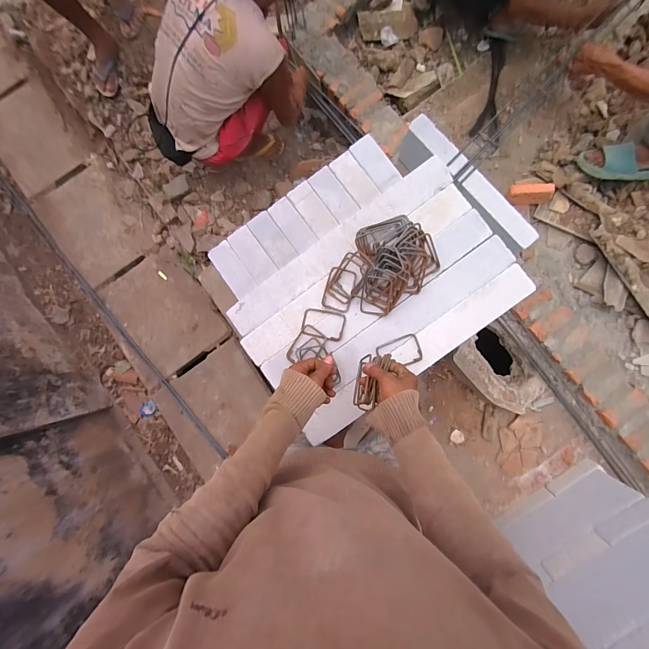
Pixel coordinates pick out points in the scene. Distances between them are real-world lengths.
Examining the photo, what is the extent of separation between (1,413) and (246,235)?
1.087 meters

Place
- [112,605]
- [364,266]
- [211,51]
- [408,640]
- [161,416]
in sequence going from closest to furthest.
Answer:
[408,640] → [112,605] → [364,266] → [211,51] → [161,416]

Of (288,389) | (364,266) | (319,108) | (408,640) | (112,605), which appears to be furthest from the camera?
(319,108)

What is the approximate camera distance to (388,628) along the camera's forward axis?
22.4 cm

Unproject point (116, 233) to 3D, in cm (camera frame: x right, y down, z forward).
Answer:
(-105.2, -46.2, 163.4)

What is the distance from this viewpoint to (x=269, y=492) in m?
0.483

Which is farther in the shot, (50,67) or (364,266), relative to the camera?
(50,67)

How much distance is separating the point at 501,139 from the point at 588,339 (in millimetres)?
819

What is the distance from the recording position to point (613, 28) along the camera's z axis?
114.7cm

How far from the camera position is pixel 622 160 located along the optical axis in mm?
1129

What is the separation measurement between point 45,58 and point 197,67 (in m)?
1.207

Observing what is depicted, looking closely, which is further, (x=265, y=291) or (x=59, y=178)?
(x=59, y=178)

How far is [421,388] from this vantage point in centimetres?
134.4

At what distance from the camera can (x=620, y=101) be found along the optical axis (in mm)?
1257

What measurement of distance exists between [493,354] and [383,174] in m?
0.920

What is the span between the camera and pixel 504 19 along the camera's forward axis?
1.238 m

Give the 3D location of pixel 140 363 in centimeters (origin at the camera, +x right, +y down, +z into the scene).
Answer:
(-91.9, 19.6, 161.2)

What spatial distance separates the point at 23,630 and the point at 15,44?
2.450 metres

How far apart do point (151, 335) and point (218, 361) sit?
36.4cm

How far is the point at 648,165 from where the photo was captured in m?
1.118

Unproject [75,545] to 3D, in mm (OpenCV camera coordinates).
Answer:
(-867, 769, 1124)

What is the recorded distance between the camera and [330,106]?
1.394 m

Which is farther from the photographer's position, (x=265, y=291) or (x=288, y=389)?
(x=265, y=291)
